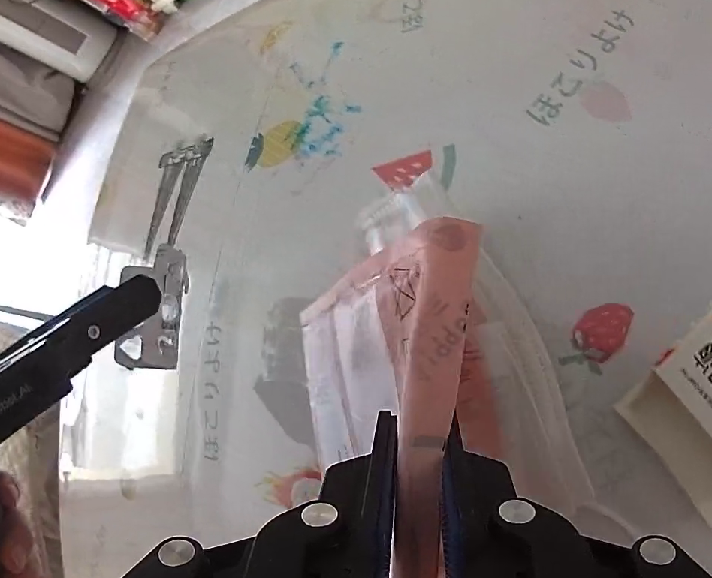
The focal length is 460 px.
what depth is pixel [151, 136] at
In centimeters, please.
~42.0 cm
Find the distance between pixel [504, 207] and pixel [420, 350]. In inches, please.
~4.4 in
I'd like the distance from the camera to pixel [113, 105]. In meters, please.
~1.789 m
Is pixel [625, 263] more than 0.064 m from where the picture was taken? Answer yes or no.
yes
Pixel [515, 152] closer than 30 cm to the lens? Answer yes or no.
yes
